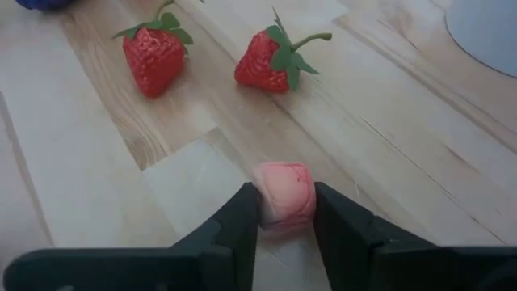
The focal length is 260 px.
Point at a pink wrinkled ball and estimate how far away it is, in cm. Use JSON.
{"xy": [284, 181], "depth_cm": 10.0}
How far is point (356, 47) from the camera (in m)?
0.172
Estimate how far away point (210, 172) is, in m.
0.128
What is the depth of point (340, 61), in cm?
16.5
